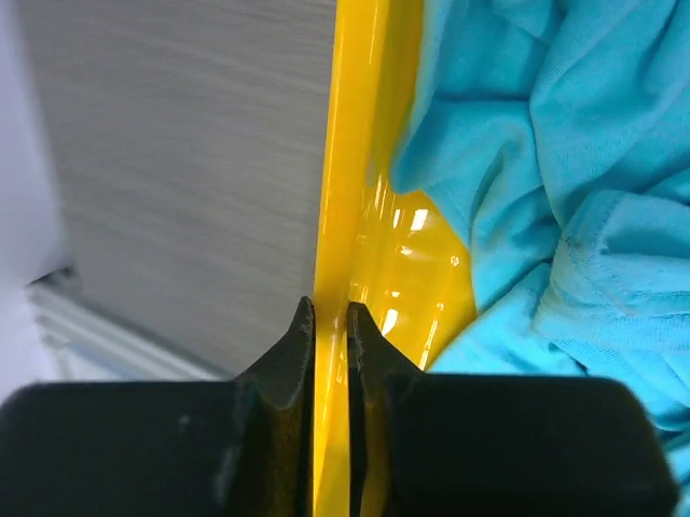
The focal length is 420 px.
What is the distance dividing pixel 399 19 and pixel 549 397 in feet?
0.524

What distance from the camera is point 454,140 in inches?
6.82

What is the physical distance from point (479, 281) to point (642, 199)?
2.85 inches

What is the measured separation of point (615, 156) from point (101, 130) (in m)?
0.290

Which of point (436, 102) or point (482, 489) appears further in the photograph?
point (436, 102)

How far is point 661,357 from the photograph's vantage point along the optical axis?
0.181m

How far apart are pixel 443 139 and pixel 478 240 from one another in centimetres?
4.8

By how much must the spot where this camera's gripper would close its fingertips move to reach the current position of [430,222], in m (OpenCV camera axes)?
(0.044, -0.037, 0.055)

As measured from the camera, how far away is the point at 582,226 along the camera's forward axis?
0.514 feet

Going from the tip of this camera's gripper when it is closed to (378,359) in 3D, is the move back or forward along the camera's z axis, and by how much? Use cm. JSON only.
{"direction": "back", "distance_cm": 5.5}

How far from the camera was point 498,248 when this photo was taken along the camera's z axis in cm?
18.7

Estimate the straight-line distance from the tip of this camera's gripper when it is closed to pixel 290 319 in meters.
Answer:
0.143

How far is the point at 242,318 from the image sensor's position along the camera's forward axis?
1.008 feet

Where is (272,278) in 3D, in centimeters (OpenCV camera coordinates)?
(-4.8, 1.1, 27.6)

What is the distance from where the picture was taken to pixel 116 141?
27.4cm

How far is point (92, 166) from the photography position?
0.970 feet

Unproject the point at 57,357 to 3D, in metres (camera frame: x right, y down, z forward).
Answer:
(-0.325, 0.109, 0.472)

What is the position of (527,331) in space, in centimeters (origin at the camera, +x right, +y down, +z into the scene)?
(8.5, 3.3, 19.8)

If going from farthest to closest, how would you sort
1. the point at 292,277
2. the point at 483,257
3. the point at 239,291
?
1. the point at 239,291
2. the point at 292,277
3. the point at 483,257

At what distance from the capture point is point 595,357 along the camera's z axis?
190mm

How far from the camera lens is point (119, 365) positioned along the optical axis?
415mm

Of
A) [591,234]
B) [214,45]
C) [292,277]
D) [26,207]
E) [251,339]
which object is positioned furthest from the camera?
[26,207]

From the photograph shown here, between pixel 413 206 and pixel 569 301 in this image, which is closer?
pixel 569 301

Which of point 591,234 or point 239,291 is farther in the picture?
point 239,291

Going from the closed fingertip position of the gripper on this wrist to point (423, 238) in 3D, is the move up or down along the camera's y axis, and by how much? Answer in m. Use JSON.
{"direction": "up", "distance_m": 0.029}

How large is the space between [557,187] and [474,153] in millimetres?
35

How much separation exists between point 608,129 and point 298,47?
0.448 feet
